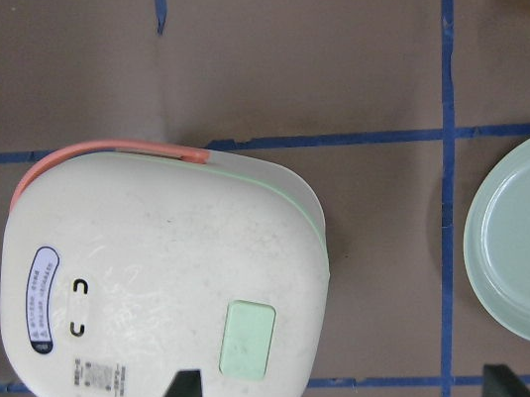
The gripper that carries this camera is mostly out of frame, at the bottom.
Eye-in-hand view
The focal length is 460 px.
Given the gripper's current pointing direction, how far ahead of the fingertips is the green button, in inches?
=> 3.5 in
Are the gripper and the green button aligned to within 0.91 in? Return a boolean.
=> false
